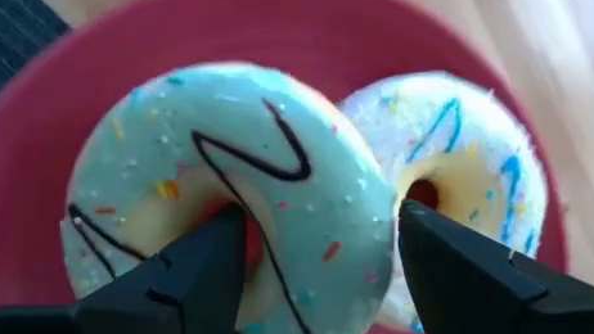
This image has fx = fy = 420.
Q: Estimate depth: the point at (271,174).
Options: 16.1 cm | 8.9 cm
A: 8.9 cm
Q: Which of the point at (203,324) or the point at (556,132) is the shorter distance from the camera?
Options: the point at (203,324) | the point at (556,132)
A: the point at (203,324)
Q: For this image, determine the depth of the point at (9,274).
Options: 3.4 cm | 6.1 cm | 10.8 cm | 1.9 cm
A: 10.8 cm
Q: Guess how far the point at (279,171) is from the lens.
Options: 8.9 cm | 4.7 cm | 2.5 cm | 16.8 cm
A: 8.9 cm
Q: Of the point at (439,247) and the point at (3,283), which one is farther from the camera?
Options: the point at (439,247) | the point at (3,283)
A: the point at (3,283)
Q: How far apart, point to point, are the point at (9,274) and the point at (203,324)?
Options: 3.6 cm | 7.1 cm | 27.6 cm | 14.0 cm
A: 7.1 cm
